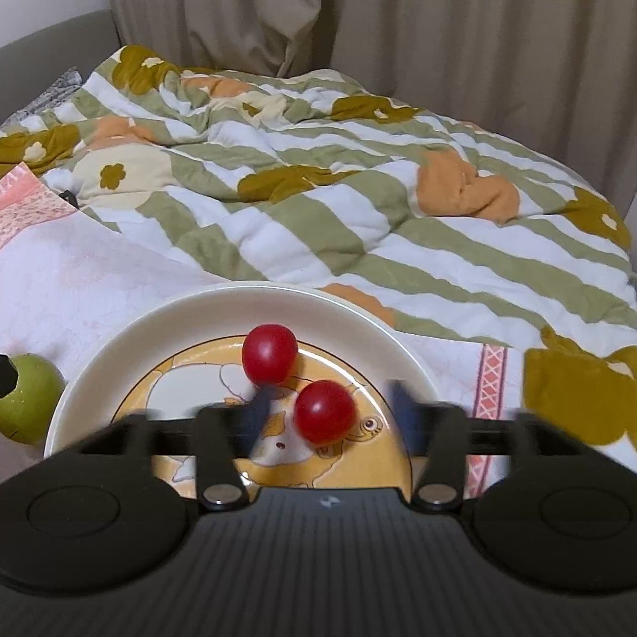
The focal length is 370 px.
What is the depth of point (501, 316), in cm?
42.3
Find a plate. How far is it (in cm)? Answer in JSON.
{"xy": [175, 361], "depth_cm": 19.7}
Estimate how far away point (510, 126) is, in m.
0.989
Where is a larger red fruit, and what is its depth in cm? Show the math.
Position in the image: (270, 348)
Edge pixels: (241, 354), (297, 354)
Size in the image = 297 - 241 = 56 px
Actual size ~ 2.9 cm
Depth = focal length * actual size / size in the image = 370 * 2.9 / 56 = 19.2 cm
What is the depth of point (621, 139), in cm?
78.1
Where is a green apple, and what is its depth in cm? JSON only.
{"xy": [22, 414], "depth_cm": 13.3}
